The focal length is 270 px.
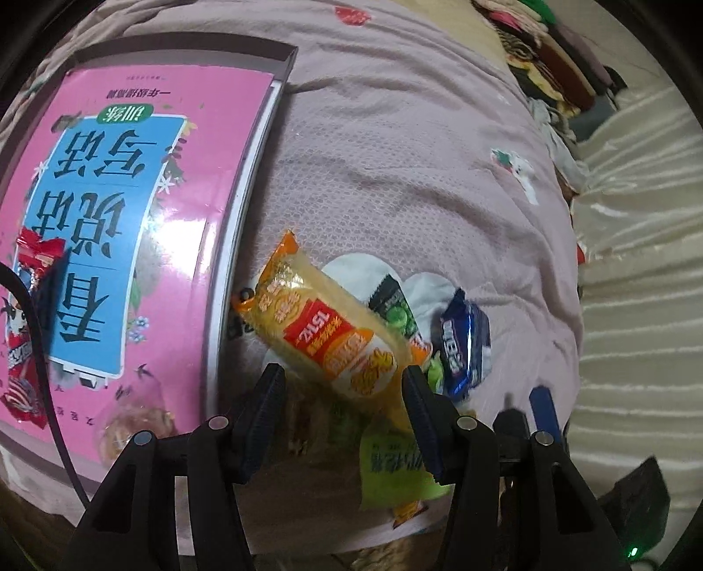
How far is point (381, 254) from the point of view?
0.546ft

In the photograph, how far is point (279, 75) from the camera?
14.7 centimetres

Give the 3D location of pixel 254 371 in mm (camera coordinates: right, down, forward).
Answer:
(-51, 39, 141)

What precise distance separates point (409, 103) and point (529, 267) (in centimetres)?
20.5

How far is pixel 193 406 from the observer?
0.121 m

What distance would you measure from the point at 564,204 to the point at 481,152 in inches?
10.31

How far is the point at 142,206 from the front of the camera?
116 mm

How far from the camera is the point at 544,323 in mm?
266

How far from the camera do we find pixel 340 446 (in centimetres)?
13.1

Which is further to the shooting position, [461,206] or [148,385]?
[461,206]

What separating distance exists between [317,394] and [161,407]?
8.9 centimetres

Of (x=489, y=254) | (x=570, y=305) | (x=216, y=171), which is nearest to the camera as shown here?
(x=216, y=171)

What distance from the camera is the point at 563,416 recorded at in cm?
27.7

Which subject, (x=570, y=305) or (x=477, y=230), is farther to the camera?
(x=570, y=305)

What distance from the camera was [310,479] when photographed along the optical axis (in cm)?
14.3

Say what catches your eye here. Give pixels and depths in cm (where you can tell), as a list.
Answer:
- orange-yellow packet (325,325): 12.4 cm
- blue packet (464,341): 15.4 cm
- grey box (246,185): 13.4 cm
- light green packet (396,470): 13.2 cm
- red packet (20,356)

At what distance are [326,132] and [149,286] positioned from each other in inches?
6.00

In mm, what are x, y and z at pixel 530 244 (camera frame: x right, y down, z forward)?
(182, -55, 219)
